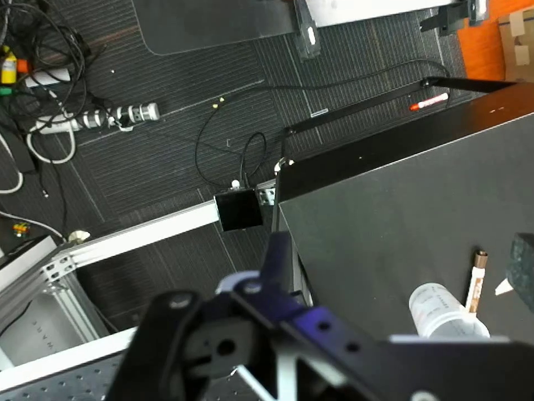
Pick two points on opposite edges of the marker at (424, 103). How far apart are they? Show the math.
True span ≈ 12.6 cm
Endpoints: (409, 109), (448, 95)
Apparent span = √((448 - 409)² + (109 - 95)²) = 41 px
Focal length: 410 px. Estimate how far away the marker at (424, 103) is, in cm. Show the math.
Depth = focal length · true span / apparent span = 410 · 12.6 / 41 = 126.0 cm
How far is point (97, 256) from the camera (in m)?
1.132
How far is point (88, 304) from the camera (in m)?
1.283
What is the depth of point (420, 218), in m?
0.614
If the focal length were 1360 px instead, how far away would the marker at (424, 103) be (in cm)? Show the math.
Depth = focal length · true span / apparent span = 1360 · 12.6 / 41 = 418.0 cm
